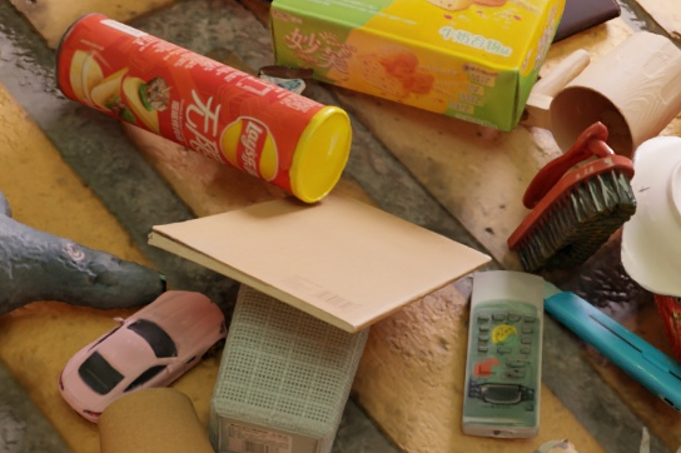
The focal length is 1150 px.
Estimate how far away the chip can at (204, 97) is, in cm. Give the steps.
Edge pixels: (57, 51), (345, 164)
Actual span across the view ≈ 22.7 cm
Apparent span = √((345 - 57)² + (164 - 51)²) = 309 px
Distance = focal length × actual span / apparent span = 1150 × 22.7 / 309 = 84.5 cm
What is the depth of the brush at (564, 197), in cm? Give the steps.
Edge pixels: (521, 265), (631, 160)
Actual span across the view ≈ 11.3 cm
Apparent span = √((631 - 521)² + (265 - 160)²) = 152 px
Distance = focal length × actual span / apparent span = 1150 × 11.3 / 152 = 85.5 cm
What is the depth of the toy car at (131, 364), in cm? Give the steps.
Edge pixels: (67, 406), (216, 305)
Actual span across the view ≈ 12.1 cm
Apparent span = √((216 - 67)² + (406 - 305)²) = 180 px
Distance = focal length × actual span / apparent span = 1150 × 12.1 / 180 = 77.3 cm
